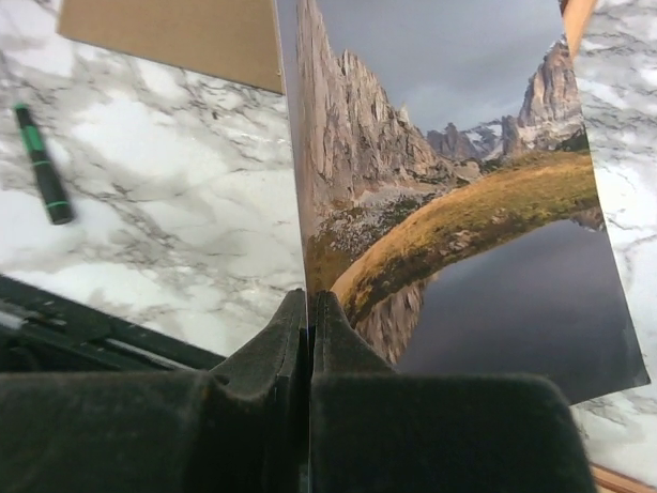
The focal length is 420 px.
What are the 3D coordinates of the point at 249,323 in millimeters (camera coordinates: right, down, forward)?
(-61, 60, 329)

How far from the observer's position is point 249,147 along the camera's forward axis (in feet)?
1.036

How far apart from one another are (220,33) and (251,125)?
0.231ft

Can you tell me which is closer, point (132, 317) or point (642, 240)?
point (642, 240)

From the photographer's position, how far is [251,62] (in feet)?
1.005

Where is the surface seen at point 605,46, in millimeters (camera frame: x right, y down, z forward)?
(187, -135, 279)

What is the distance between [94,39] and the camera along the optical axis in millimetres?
322

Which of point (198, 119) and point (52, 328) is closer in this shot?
point (198, 119)

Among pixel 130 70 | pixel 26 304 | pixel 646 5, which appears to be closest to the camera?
pixel 646 5

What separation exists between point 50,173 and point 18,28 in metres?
0.118

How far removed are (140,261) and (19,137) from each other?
14.2 centimetres

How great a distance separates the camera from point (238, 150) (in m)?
0.317

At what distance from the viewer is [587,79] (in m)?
0.282

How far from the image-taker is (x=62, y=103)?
33.2 centimetres

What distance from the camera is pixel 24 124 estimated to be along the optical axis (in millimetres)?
328

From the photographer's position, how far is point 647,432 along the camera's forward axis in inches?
11.70

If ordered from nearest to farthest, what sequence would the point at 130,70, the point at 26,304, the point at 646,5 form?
the point at 646,5 → the point at 130,70 → the point at 26,304

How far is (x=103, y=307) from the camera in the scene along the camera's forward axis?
0.343 m

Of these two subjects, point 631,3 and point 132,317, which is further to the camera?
point 132,317

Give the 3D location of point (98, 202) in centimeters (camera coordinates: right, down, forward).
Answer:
(-18.4, -3.5, 33.5)

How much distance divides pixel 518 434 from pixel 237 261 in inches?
12.07

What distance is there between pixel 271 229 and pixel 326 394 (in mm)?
291

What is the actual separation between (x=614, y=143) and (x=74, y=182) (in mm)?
405
